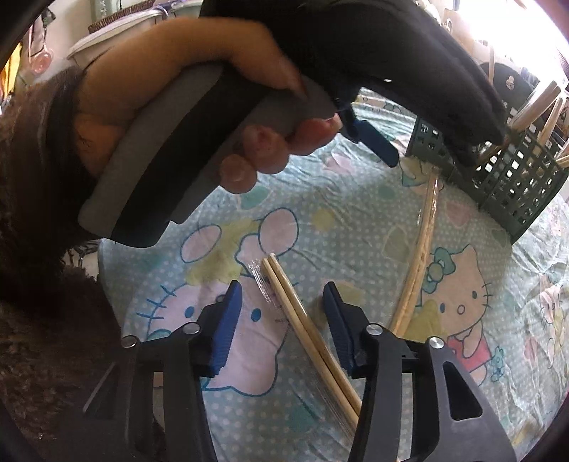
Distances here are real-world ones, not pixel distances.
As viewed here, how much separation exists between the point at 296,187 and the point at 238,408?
0.161 metres

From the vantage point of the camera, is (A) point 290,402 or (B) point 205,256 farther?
(B) point 205,256

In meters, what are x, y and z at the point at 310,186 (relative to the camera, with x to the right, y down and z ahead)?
(0.022, -0.038, 0.170)

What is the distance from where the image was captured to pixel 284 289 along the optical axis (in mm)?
117

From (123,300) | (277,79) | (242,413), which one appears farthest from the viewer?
(123,300)

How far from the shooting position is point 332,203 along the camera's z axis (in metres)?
0.155

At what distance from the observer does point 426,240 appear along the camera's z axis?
0.131 metres

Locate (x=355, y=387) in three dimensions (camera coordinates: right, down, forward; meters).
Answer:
(0.037, 0.080, 0.088)

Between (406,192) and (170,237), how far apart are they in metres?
0.198

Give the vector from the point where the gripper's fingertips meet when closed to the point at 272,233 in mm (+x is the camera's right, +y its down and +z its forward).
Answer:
(-9, -37, 17)

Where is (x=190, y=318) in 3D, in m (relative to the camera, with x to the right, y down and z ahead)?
(-0.056, 0.051, 0.116)

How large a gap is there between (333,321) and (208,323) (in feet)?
0.177

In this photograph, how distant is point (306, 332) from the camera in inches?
4.01

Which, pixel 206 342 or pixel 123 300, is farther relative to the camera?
pixel 123 300

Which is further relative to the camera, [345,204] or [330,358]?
[345,204]

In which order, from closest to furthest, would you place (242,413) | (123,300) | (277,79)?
(277,79) → (242,413) → (123,300)

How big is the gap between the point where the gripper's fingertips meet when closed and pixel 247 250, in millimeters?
37

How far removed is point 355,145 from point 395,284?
0.498 feet

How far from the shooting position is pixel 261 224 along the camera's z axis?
153 mm

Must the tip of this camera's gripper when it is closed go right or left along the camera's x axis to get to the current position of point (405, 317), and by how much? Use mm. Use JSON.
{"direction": "right", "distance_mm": 68}

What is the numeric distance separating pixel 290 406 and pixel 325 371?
0.027 meters

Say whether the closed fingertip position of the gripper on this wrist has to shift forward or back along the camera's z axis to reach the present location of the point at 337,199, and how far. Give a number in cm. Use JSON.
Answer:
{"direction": "forward", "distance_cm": 2.7}

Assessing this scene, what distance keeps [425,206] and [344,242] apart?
0.082 meters

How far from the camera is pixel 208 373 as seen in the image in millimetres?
60

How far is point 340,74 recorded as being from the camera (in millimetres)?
65

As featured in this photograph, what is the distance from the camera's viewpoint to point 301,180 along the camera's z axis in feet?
0.594

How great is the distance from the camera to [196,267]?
0.138 metres
